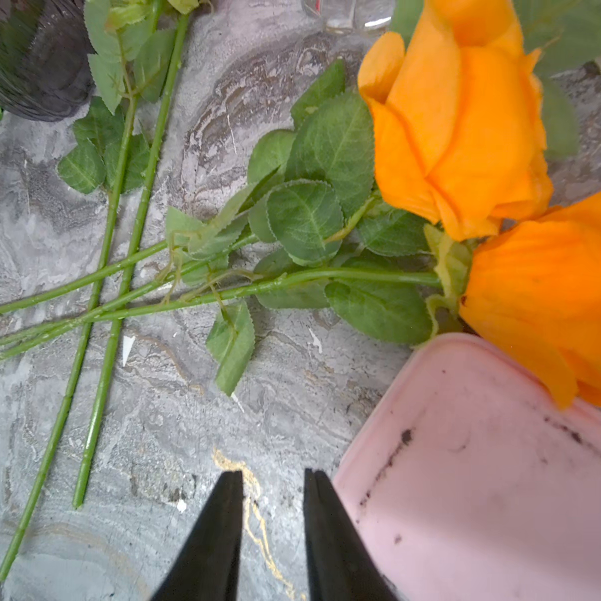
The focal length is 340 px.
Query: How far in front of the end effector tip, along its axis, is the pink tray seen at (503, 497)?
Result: Roughly 0.012 meters.
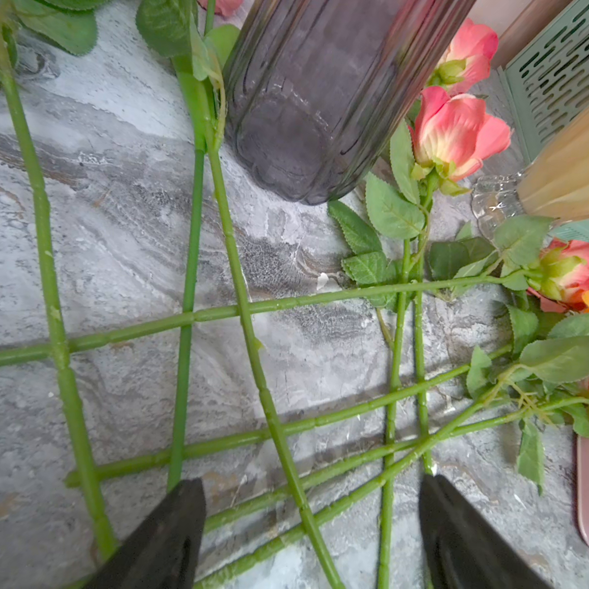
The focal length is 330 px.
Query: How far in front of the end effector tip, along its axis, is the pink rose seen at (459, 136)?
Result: Roughly 0.194 meters.
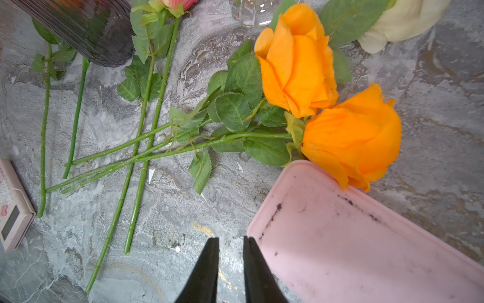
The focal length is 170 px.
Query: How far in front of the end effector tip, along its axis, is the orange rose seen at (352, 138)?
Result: Roughly 0.038 meters.
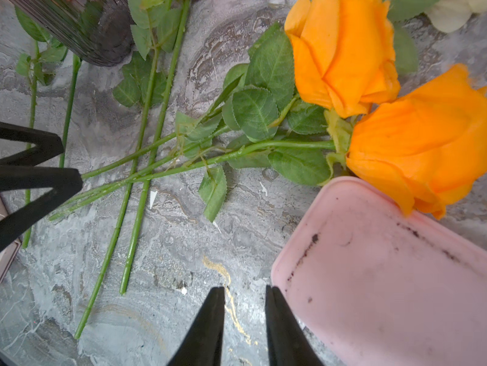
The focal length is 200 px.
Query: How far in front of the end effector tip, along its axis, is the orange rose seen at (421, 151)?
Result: Roughly 0.027 meters.
